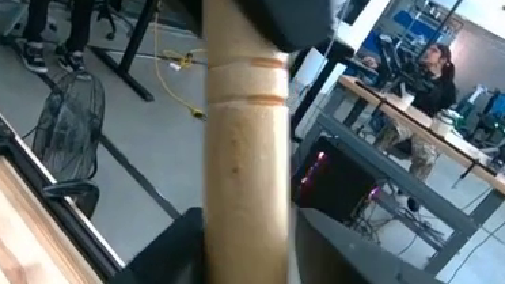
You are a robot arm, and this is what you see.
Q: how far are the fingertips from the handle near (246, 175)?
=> It's 2.8 cm.
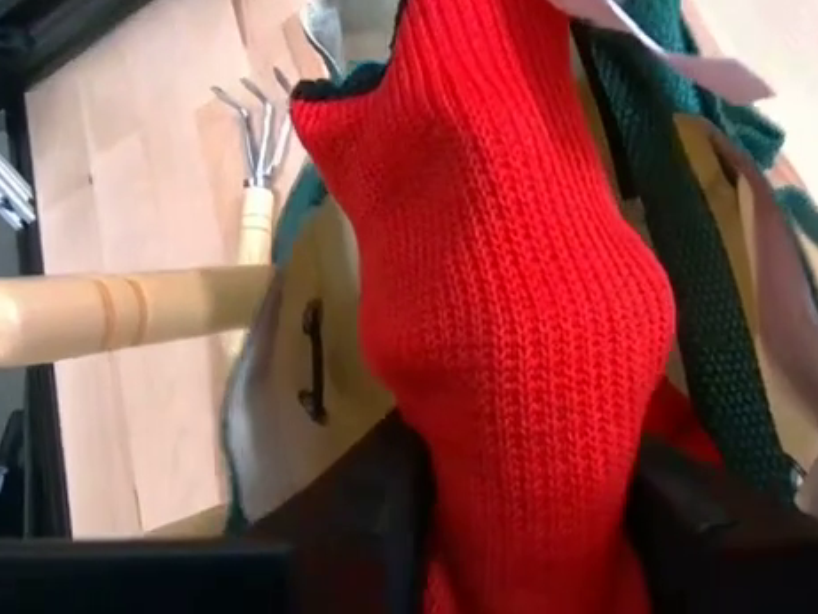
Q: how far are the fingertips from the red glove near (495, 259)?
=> It's 4.5 cm.
